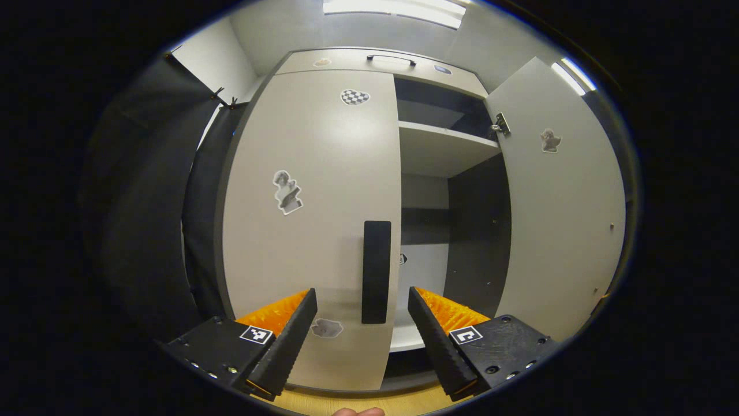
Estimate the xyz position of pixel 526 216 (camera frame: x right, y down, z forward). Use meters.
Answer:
(0.210, 0.009, 0.179)

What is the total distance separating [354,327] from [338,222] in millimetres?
85

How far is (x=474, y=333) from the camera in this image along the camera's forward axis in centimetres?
5.8

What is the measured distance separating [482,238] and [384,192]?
0.270 meters

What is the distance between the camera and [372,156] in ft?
0.380

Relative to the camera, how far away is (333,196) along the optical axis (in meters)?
0.111

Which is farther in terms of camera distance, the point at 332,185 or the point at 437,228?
the point at 437,228

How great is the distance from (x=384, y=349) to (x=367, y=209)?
0.121 meters

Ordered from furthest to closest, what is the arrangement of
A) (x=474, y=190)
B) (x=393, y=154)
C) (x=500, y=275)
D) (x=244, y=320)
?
(x=474, y=190) → (x=500, y=275) → (x=393, y=154) → (x=244, y=320)

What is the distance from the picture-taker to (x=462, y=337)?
5.7cm

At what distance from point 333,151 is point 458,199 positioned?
344 millimetres

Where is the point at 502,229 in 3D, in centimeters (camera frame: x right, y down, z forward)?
(20.6, 3.2, 23.1)

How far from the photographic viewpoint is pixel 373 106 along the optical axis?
0.403 feet

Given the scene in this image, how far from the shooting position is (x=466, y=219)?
34.6cm

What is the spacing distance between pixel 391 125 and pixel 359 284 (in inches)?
4.95

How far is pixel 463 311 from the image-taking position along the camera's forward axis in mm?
89

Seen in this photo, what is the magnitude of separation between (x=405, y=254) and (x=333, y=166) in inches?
13.14

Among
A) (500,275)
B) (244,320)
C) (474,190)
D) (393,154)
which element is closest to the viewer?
(244,320)

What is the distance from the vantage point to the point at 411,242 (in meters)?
0.401

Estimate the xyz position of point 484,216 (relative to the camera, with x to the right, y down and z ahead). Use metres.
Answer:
(0.207, 0.013, 0.283)

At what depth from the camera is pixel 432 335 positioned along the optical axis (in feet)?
0.252

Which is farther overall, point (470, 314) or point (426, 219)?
point (426, 219)

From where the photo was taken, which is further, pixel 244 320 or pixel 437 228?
pixel 437 228
